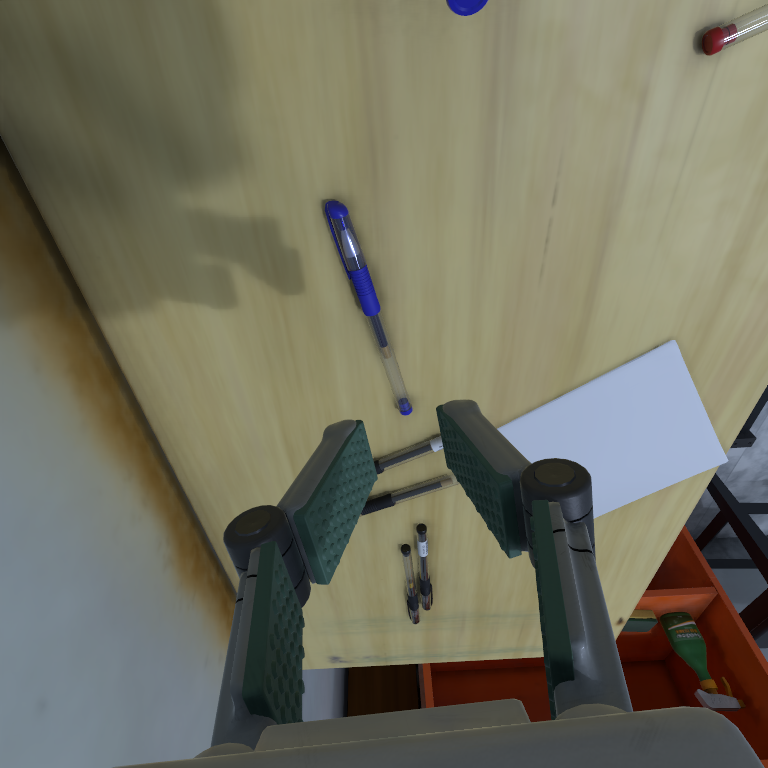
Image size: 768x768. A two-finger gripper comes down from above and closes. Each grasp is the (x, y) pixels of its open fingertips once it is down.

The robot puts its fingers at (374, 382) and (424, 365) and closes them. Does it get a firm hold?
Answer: No

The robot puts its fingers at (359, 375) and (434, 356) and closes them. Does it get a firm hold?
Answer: No

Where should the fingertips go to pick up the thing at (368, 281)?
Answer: [[334, 293], [392, 275]]

